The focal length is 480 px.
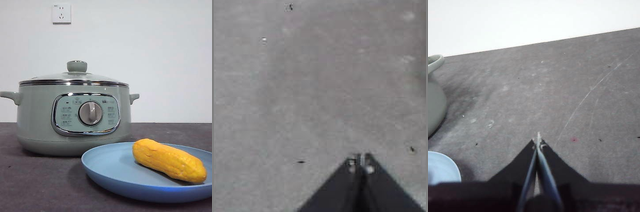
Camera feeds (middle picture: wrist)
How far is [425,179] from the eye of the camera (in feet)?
0.95

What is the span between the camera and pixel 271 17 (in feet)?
1.64

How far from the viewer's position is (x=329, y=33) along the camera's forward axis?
458 millimetres

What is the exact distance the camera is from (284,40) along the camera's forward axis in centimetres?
45.7

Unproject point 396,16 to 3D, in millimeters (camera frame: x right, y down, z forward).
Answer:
(75, -88, 468)

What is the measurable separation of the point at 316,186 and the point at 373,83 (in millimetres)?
114

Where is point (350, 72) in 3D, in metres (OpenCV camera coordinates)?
(0.025, -0.027, 0.397)

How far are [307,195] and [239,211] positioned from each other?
0.129 feet

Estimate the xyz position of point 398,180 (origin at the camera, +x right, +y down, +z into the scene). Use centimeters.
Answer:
(4.8, 4.5, 29.2)

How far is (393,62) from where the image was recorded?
401mm

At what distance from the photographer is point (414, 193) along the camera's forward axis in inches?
11.09

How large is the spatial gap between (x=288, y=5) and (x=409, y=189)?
296mm

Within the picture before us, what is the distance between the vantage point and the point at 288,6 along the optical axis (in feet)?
1.70

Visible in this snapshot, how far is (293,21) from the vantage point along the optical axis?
48.7 cm

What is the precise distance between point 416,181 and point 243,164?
0.370 feet

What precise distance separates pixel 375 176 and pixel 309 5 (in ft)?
1.37

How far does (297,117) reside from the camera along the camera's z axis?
356 millimetres
